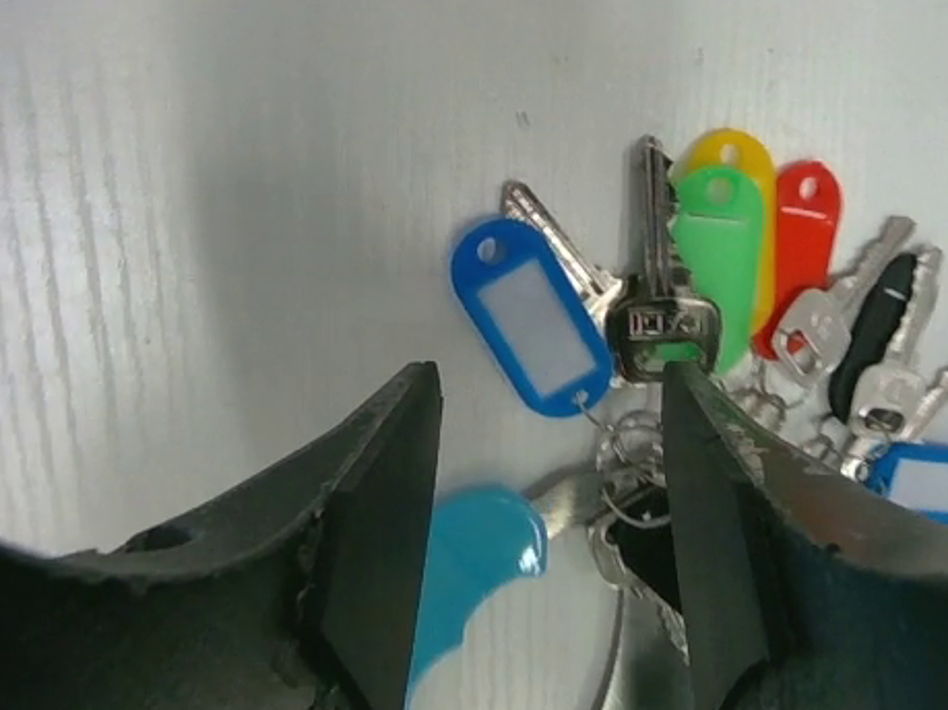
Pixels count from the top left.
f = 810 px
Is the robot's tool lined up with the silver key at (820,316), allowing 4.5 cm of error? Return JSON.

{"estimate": false}

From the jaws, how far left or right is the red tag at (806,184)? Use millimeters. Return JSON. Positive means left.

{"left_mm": -62}

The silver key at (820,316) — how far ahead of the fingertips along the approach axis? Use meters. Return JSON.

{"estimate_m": 0.040}

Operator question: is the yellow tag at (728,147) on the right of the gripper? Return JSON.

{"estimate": true}

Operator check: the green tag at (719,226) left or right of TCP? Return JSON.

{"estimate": "right"}

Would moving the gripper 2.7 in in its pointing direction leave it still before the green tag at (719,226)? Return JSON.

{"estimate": false}

